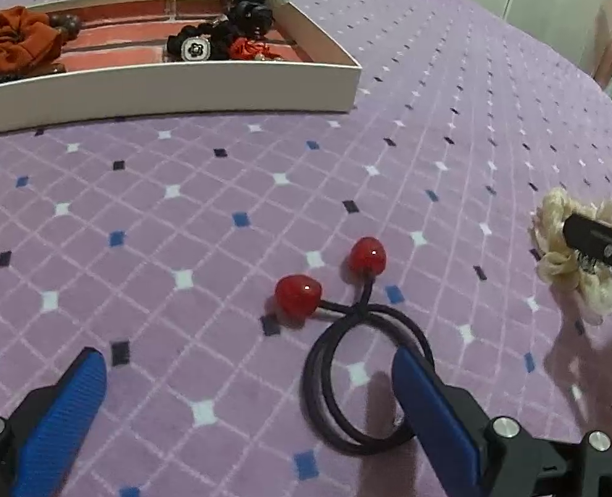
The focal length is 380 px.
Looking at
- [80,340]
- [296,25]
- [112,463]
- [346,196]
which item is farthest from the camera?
[296,25]

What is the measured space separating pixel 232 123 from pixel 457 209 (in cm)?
13.7

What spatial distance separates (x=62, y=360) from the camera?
10.4 centimetres

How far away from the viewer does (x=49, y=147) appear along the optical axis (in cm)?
17.1

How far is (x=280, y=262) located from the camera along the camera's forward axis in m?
0.15

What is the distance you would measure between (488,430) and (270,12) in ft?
1.17

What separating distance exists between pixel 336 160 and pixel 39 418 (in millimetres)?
181

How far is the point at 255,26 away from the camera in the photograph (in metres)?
0.30

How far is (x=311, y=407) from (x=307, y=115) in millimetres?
181

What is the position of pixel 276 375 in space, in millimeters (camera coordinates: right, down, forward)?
(-9, 41, 119)

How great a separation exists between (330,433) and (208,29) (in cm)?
30.9

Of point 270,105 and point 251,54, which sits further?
point 251,54

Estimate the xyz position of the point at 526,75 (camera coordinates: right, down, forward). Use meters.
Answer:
(0.346, -0.253, 0.464)

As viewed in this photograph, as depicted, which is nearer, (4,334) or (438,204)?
(4,334)

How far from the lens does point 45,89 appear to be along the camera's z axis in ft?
0.54

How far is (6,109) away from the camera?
0.16 metres

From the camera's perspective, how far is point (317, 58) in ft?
0.94

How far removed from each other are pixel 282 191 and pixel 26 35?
258 mm

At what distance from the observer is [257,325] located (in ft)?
0.42

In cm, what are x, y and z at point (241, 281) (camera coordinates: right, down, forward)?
(-2.4, 1.2, 14.0)

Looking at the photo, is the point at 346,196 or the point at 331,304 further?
the point at 346,196

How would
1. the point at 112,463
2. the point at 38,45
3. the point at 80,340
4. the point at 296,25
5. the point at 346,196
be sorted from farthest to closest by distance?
1. the point at 296,25
2. the point at 38,45
3. the point at 346,196
4. the point at 80,340
5. the point at 112,463

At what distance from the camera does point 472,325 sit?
0.15m
